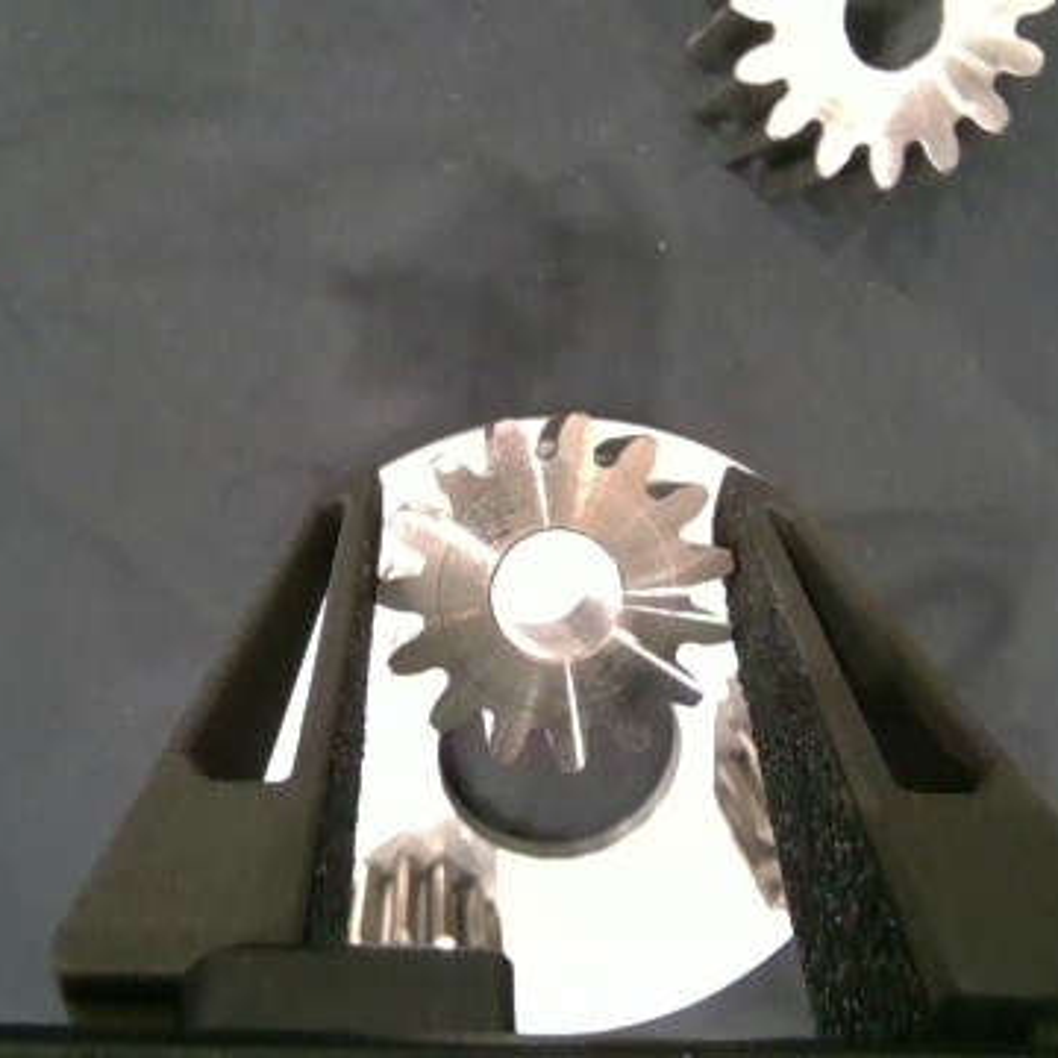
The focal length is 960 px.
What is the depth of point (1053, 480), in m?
0.198
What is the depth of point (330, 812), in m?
0.077
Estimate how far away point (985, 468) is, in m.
0.197
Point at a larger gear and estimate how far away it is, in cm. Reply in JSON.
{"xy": [548, 592], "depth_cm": 11.5}
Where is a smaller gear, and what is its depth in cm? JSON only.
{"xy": [815, 101], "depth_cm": 14.9}
